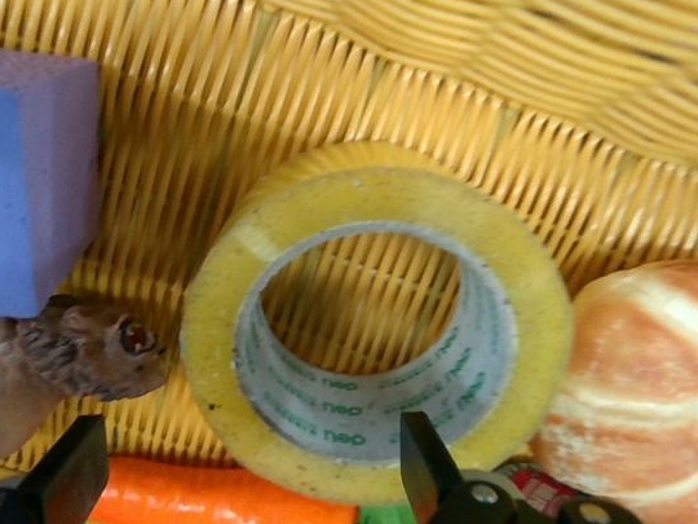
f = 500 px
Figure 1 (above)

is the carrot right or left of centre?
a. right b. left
b. left
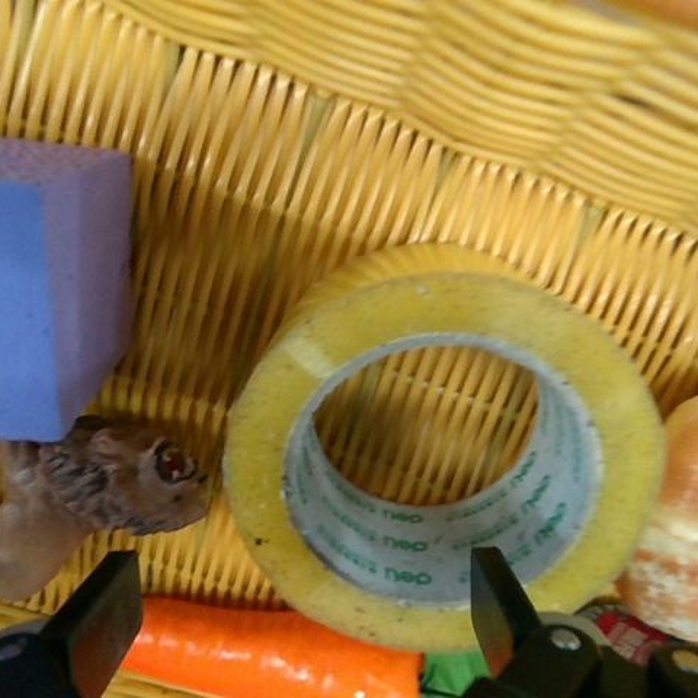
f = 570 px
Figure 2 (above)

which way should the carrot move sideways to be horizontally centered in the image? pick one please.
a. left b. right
b. right
